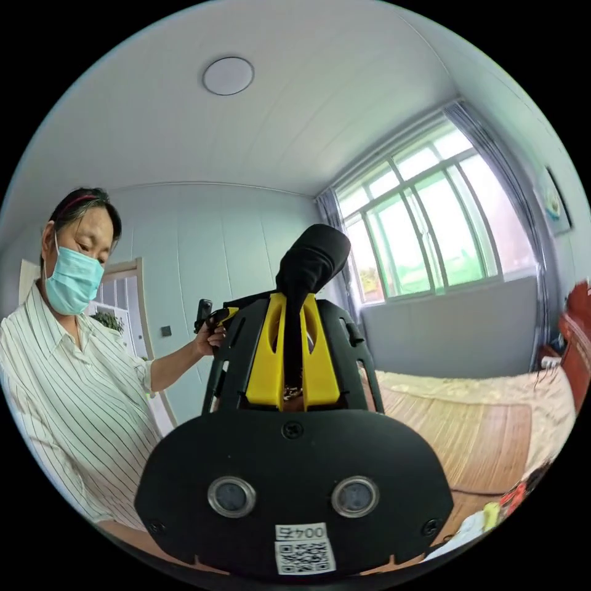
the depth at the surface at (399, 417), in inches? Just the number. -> 35.3
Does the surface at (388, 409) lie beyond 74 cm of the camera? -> yep
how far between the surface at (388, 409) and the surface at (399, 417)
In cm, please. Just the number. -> 10.6
